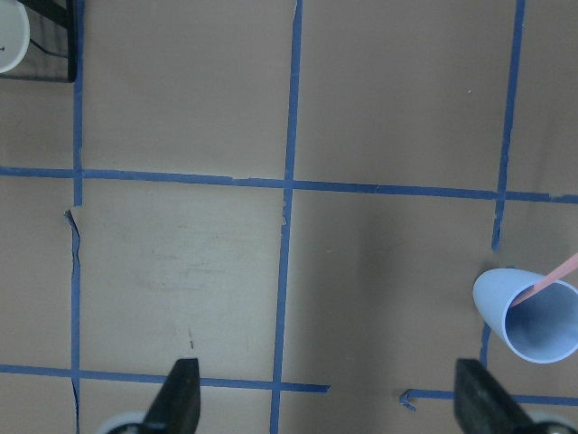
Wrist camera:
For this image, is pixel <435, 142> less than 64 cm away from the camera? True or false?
true

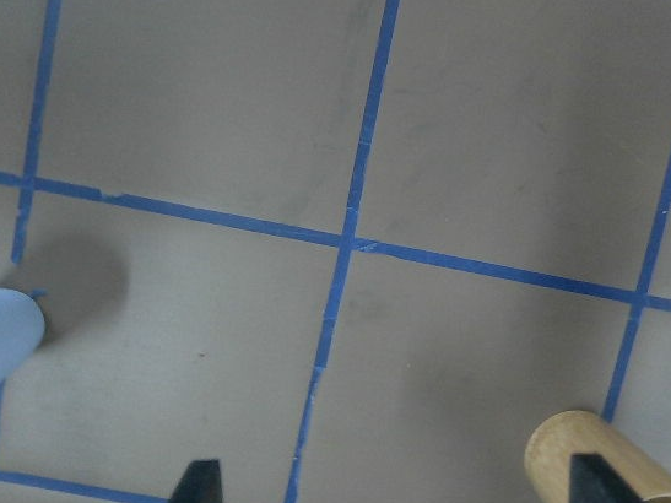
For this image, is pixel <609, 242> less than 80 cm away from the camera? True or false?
true

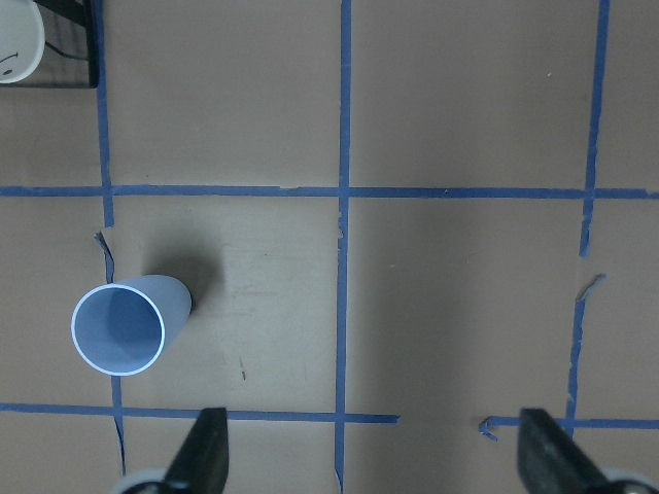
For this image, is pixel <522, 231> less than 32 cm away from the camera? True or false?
false

